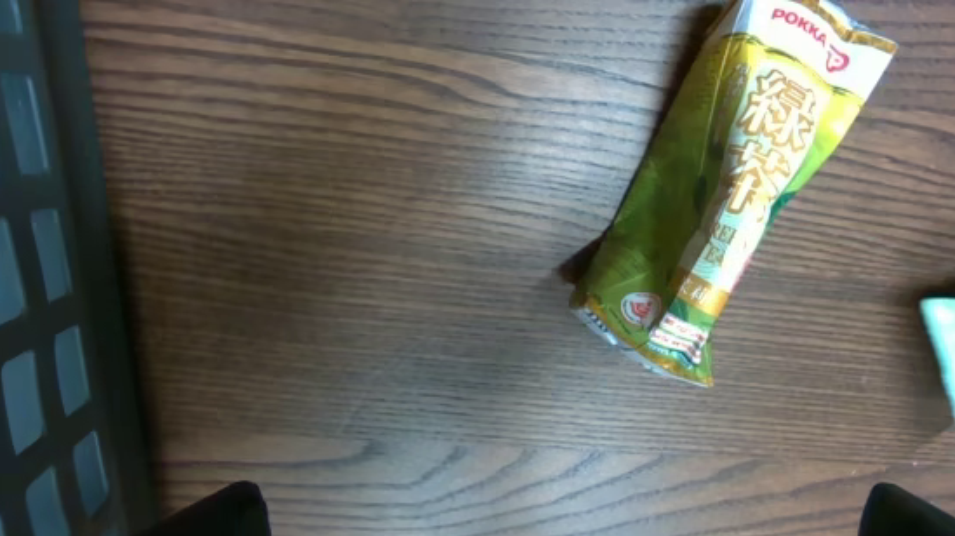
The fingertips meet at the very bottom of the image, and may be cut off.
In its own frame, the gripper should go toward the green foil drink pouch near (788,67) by 7.3 centimetres right and 6.5 centimetres up.
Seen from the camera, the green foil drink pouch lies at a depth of 17.2 centimetres.
